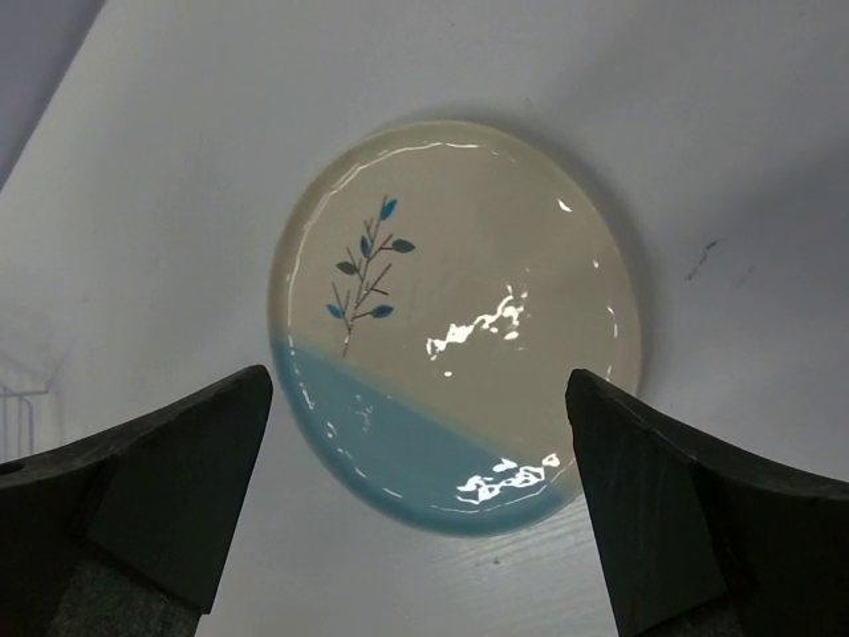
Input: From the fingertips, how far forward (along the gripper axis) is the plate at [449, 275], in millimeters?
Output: about 98mm
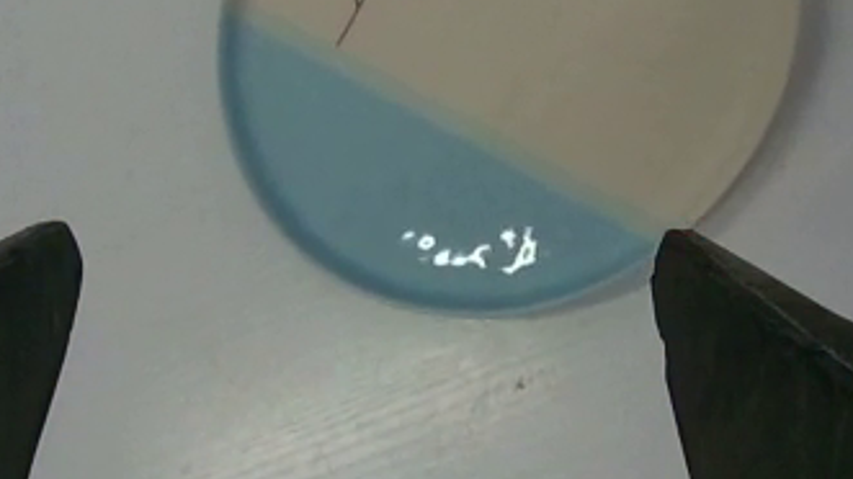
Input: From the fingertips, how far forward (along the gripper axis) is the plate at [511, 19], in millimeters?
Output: about 170mm
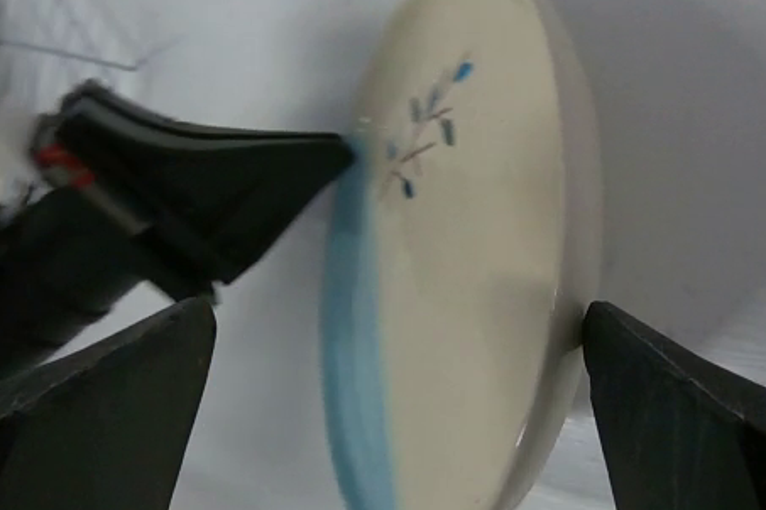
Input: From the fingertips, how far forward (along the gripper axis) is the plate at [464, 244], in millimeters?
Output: about 46mm
